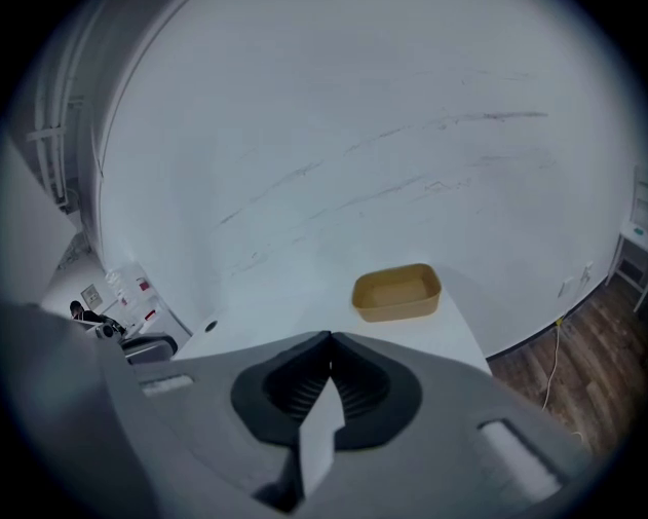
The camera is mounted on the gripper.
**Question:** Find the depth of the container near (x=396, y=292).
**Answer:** 332 millimetres.

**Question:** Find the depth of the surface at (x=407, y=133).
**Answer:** 241 millimetres.

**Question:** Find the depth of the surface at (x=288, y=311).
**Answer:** 443 millimetres.

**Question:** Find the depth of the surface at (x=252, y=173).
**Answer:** 345 millimetres.

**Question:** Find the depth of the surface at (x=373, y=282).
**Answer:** 366 millimetres.

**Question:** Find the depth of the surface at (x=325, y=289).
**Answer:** 462 millimetres.

